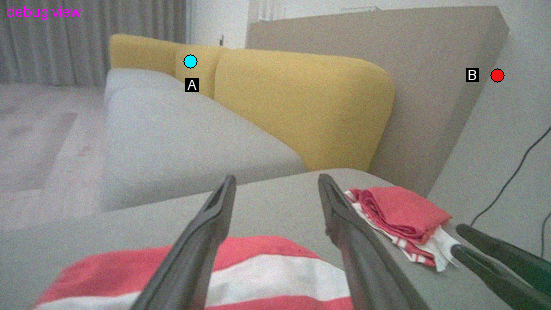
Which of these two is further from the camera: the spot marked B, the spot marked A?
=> The spot marked A is the more distant one.
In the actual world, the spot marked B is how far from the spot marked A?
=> They're about 1993 mm apart.
